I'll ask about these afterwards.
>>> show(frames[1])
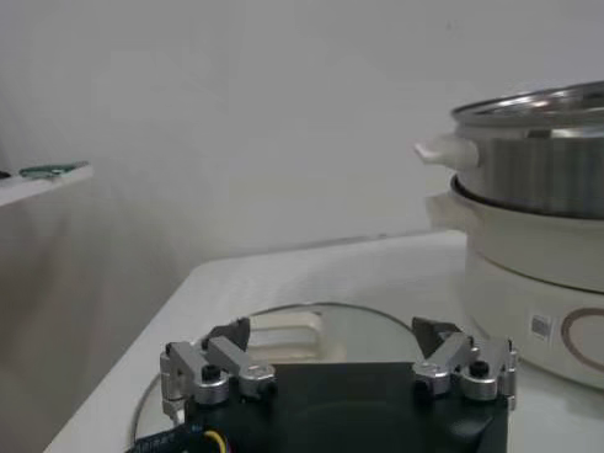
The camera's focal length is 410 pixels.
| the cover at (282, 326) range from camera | 365mm |
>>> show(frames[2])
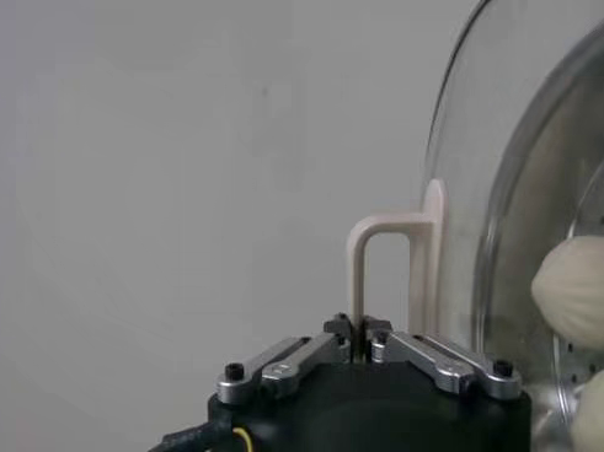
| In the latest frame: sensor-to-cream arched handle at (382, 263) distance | 506mm |
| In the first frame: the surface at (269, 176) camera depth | 708mm |
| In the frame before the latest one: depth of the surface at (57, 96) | 706mm |
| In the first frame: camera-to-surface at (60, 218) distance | 779mm |
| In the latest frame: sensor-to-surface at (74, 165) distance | 541mm |
